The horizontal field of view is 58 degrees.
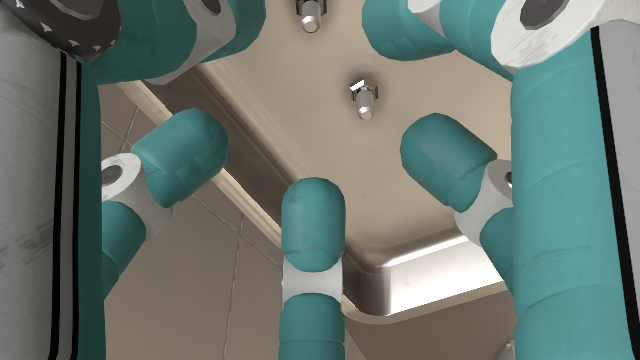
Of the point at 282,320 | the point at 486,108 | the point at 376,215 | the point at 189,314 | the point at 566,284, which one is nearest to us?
the point at 566,284

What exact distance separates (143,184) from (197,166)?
14 millimetres

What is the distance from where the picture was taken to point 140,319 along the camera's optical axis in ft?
1.79

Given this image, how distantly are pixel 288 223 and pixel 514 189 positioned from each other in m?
0.10

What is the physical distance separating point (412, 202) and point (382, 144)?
5.0cm

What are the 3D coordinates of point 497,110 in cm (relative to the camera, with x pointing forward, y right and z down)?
(29.1, 9.0, -3.5)

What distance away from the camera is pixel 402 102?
0.942 ft

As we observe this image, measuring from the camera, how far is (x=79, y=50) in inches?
2.57

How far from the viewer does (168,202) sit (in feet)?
0.45

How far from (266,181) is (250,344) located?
42.4 centimetres

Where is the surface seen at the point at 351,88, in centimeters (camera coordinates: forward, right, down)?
(27.3, 1.5, -4.4)

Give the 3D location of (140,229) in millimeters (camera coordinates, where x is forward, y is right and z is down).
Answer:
(131, -41, 11)

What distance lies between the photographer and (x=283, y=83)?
279 millimetres

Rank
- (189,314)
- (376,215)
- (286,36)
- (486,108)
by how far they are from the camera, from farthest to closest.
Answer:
(189,314), (376,215), (486,108), (286,36)

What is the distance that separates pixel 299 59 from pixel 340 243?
0.14 m

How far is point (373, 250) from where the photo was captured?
0.37 m

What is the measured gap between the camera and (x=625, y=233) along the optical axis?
0.05m

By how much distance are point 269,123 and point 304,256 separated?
0.15 metres

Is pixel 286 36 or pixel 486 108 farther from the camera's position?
pixel 486 108

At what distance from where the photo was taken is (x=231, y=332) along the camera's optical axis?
65.1 centimetres

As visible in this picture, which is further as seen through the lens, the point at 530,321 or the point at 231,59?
the point at 231,59

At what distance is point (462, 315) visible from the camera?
1.399 feet

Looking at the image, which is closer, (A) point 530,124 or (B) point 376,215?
(A) point 530,124
